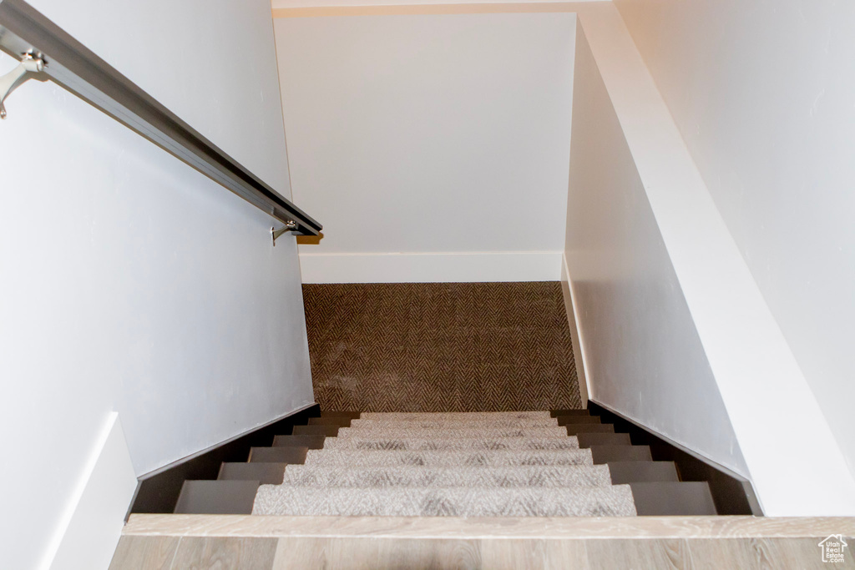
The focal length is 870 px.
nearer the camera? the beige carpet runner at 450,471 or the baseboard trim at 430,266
beige carpet runner
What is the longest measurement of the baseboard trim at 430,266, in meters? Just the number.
0.969
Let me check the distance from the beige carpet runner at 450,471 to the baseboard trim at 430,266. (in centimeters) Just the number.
172.9
